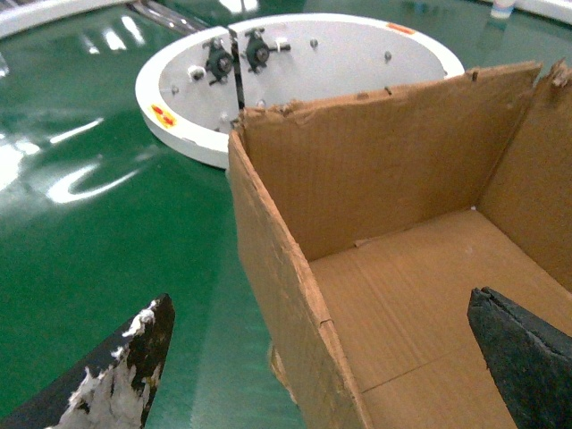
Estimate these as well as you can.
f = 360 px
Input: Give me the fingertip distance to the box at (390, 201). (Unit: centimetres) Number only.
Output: 32.0
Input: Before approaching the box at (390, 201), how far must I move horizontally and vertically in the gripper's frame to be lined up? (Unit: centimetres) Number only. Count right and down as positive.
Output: 10.1, 11.4
